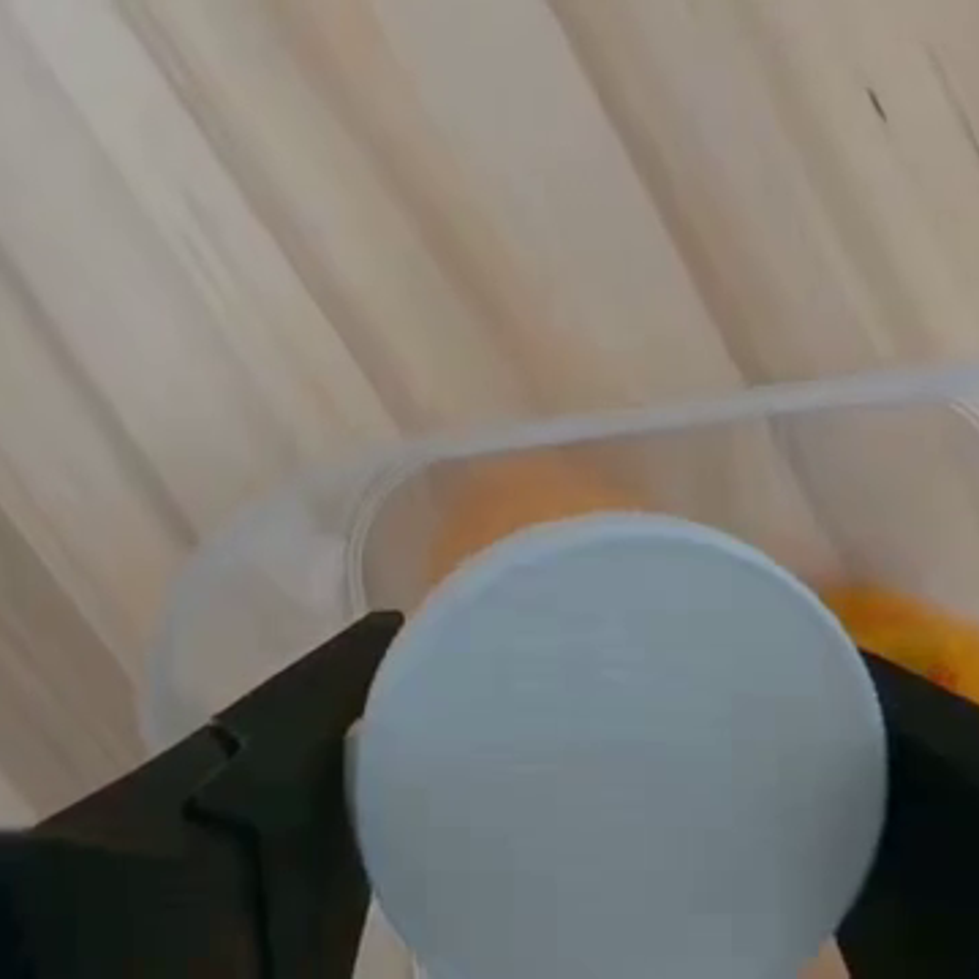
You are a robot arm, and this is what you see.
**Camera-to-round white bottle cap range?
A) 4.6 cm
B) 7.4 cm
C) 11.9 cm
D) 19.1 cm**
B

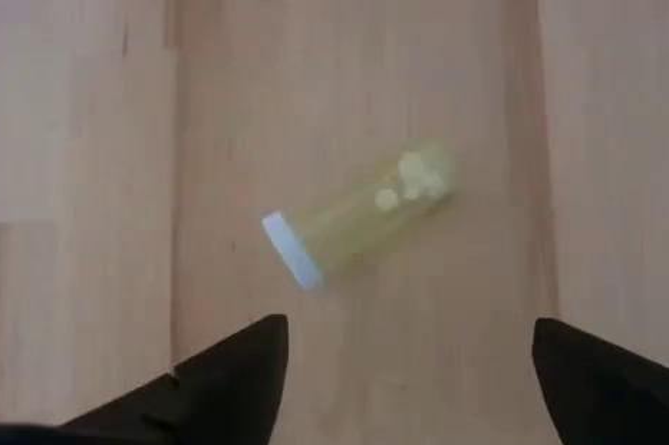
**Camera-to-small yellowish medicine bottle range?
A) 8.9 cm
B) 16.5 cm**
B

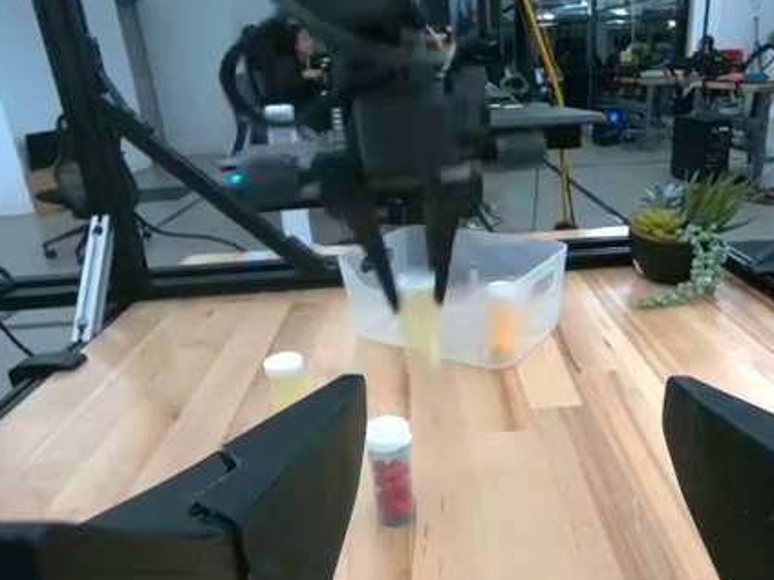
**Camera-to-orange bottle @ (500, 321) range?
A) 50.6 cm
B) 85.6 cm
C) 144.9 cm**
A

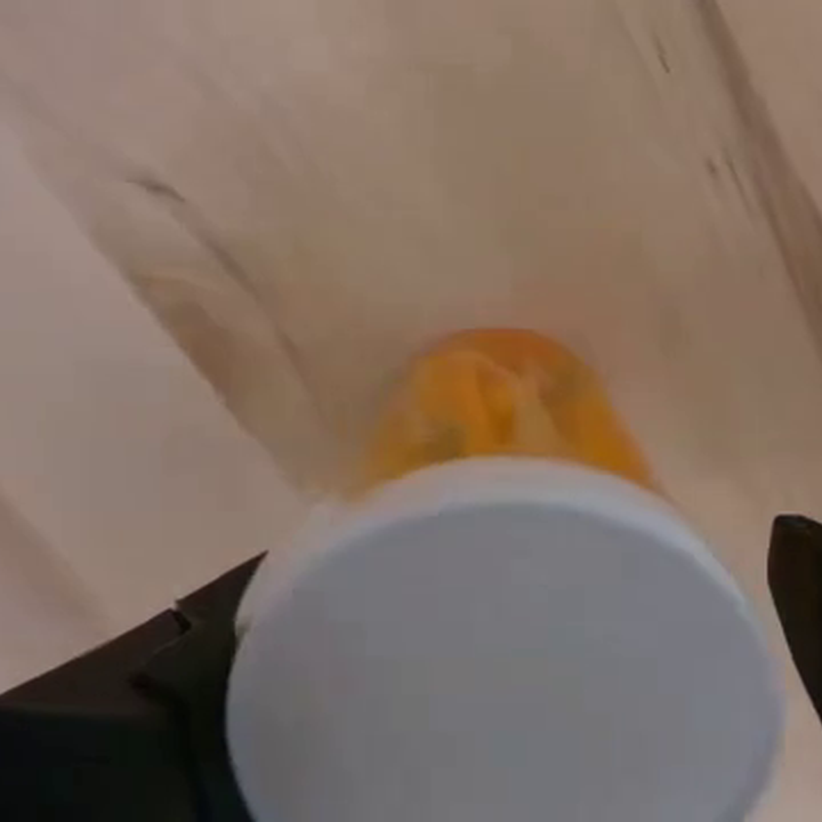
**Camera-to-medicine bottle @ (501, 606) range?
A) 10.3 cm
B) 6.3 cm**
B

